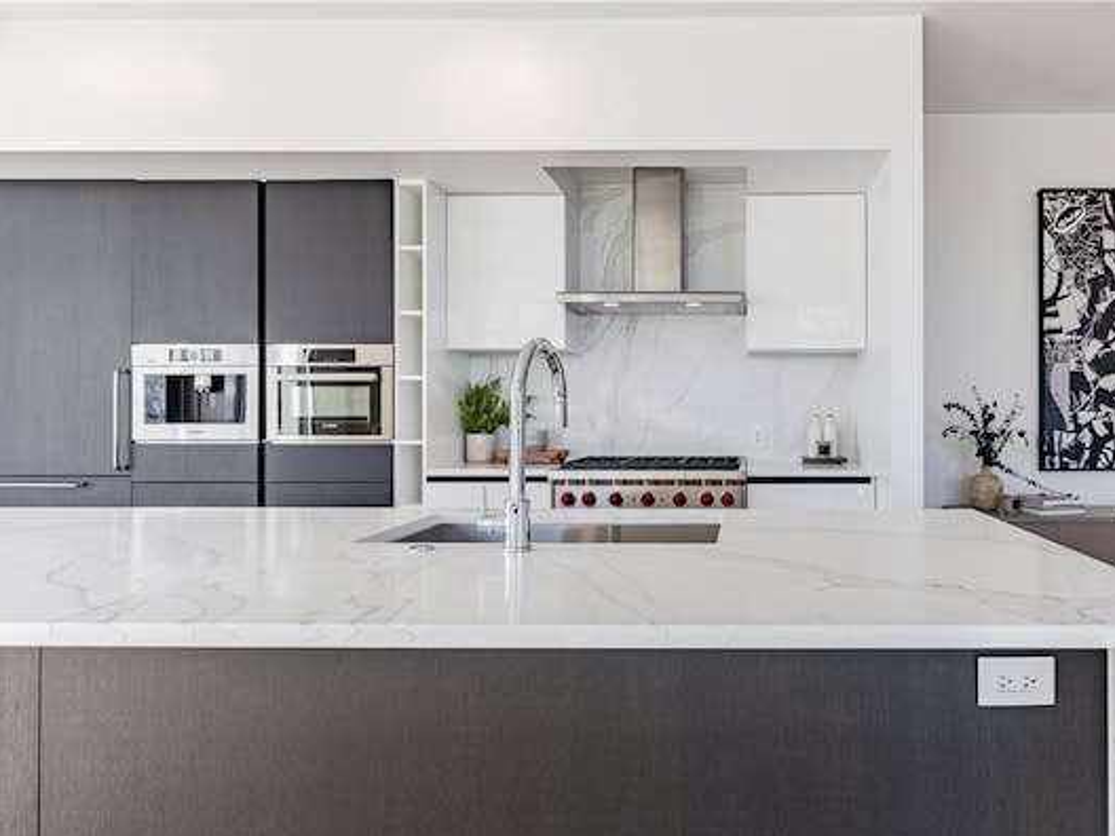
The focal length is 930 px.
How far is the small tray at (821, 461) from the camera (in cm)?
435.5
